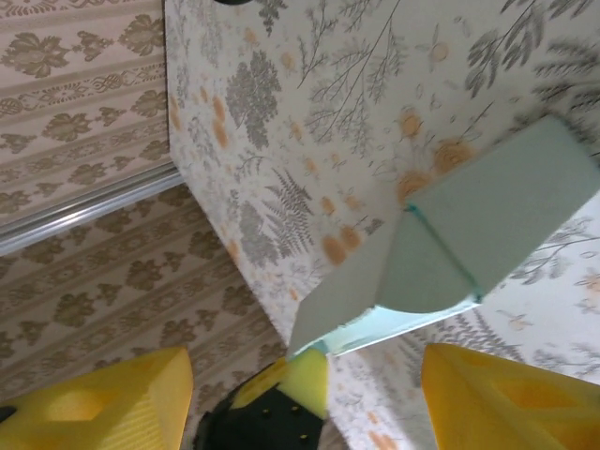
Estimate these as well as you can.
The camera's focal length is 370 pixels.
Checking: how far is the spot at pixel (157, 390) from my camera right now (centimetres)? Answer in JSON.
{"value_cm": 7.4}
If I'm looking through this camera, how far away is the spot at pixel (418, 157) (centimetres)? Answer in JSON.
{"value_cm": 24.5}
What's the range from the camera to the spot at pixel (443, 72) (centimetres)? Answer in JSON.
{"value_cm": 20.4}
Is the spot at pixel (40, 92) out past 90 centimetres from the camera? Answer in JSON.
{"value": false}
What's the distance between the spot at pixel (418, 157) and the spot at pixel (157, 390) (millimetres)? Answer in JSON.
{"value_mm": 216}
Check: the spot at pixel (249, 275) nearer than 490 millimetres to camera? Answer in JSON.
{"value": false}
